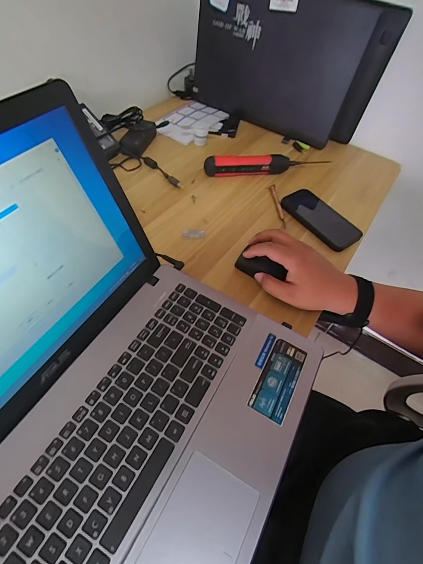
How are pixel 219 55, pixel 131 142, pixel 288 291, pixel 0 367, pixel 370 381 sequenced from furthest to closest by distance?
pixel 370 381
pixel 219 55
pixel 131 142
pixel 288 291
pixel 0 367

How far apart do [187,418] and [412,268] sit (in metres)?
0.83

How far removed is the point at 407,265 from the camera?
2.805ft

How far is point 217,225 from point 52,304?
0.989 ft

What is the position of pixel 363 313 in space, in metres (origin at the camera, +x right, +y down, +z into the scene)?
(0.210, 0.043, 0.407)

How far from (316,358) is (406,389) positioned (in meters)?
0.31

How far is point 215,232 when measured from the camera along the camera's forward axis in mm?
508

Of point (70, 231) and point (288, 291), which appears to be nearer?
point (70, 231)

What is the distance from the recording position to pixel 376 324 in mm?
409

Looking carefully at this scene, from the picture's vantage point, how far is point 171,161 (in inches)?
24.10

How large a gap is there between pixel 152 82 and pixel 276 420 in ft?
2.63

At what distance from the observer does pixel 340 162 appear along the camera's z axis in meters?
0.65

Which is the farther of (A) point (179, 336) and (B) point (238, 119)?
(B) point (238, 119)

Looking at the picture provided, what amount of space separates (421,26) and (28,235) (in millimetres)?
743

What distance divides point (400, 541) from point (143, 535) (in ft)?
0.73

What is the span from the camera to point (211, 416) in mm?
317

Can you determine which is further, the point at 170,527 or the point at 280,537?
the point at 280,537

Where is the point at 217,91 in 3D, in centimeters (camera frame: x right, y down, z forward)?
(1.6, -52.9, 82.1)

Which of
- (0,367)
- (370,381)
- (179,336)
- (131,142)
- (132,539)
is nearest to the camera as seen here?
(132,539)

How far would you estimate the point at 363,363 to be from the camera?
110.3cm

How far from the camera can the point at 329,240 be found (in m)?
0.51

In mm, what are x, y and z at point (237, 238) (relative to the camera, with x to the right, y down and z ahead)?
(45, -74, 504)

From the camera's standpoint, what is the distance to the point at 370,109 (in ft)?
2.22
